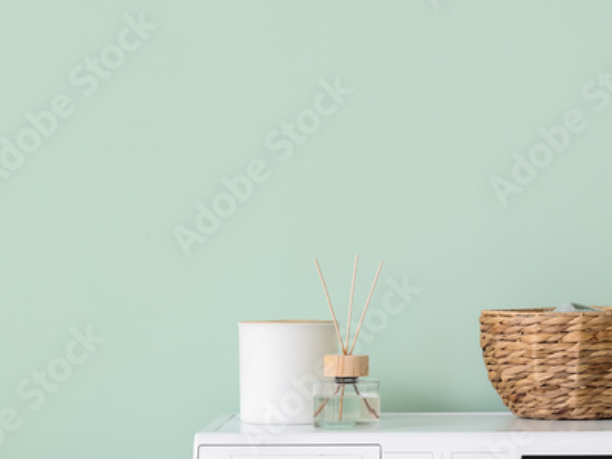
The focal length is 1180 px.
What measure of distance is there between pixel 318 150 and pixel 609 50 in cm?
57

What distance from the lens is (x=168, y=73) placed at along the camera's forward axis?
7.33 ft

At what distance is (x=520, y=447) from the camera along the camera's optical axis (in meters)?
1.77

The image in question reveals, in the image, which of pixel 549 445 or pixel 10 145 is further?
pixel 10 145

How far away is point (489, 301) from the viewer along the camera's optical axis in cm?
216

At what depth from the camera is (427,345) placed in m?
2.16

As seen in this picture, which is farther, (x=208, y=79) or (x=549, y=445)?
(x=208, y=79)

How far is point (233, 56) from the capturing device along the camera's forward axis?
2.22 m

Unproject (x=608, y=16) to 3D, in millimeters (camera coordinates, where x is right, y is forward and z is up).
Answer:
(563, 2142, 397)

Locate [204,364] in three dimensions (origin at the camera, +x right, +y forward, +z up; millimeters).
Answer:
(-185, 2213, -247)

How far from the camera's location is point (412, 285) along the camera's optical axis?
85.5 inches

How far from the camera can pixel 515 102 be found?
7.07 ft

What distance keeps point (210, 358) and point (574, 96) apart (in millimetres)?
829

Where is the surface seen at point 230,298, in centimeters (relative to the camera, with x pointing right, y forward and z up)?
(-14, 221, -13)

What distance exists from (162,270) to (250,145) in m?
0.28

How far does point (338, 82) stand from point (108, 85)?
433 millimetres

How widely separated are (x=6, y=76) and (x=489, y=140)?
0.92 metres

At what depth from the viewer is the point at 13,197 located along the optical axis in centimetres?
226

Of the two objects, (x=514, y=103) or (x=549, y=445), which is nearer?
(x=549, y=445)

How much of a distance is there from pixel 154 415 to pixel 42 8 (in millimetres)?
793

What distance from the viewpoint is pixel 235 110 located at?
2219mm
